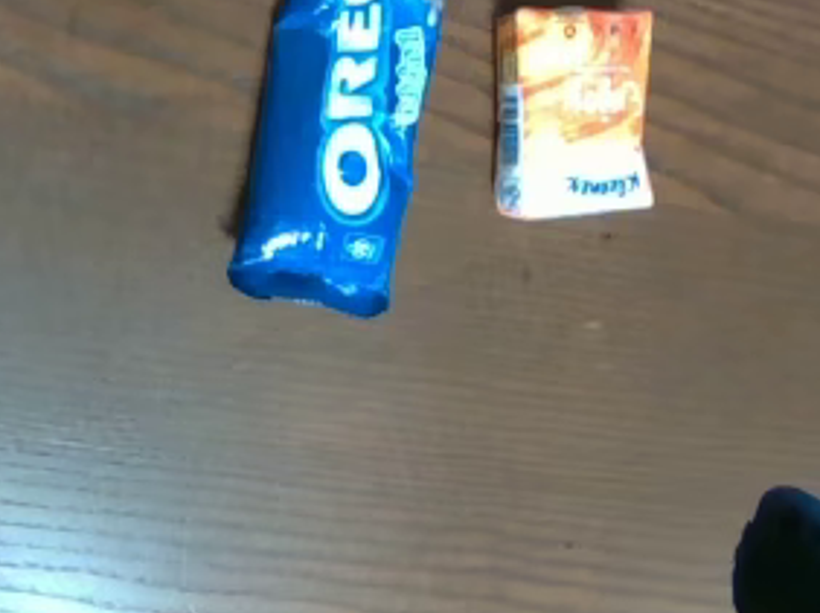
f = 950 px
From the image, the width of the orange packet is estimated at 0.051 m.
